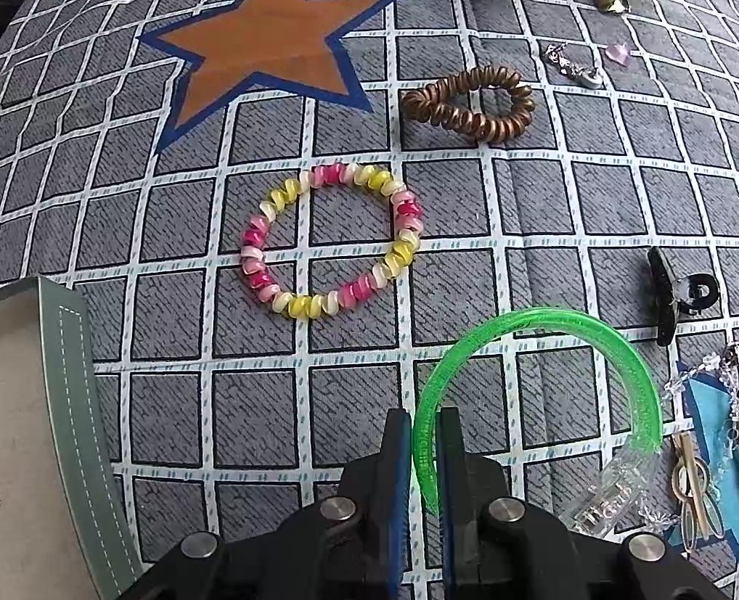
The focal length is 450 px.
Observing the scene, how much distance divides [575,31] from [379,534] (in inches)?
10.93

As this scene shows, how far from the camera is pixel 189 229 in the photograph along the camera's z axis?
0.609 ft

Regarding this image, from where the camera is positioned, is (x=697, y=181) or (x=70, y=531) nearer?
(x=70, y=531)

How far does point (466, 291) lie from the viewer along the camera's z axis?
0.571ft

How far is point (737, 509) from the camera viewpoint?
14.1 cm

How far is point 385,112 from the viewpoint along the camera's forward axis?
0.198 meters

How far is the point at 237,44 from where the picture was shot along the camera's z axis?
0.214 metres

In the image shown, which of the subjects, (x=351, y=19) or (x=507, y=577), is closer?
(x=507, y=577)

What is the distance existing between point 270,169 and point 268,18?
0.110m

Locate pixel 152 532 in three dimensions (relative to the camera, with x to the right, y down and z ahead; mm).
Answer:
(-94, 95, 153)

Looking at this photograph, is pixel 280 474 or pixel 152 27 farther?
pixel 152 27

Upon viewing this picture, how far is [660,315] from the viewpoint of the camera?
0.162 meters

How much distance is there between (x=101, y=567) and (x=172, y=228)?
14.4 centimetres

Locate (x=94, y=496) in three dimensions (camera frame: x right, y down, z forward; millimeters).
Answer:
(-109, 74, 138)

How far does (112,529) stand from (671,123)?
1.105 ft

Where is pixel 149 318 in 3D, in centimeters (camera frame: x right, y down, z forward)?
(-9.5, 0.8, 17.6)

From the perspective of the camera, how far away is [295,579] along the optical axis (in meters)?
0.057

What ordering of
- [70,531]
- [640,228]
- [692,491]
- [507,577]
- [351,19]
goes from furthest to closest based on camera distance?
[351,19], [640,228], [692,491], [70,531], [507,577]

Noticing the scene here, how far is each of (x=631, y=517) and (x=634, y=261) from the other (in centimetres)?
11.4

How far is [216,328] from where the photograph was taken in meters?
0.174

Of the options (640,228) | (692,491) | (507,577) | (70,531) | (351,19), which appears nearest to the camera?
(507,577)

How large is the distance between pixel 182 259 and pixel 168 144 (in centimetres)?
6.5

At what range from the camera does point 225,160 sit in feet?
0.638
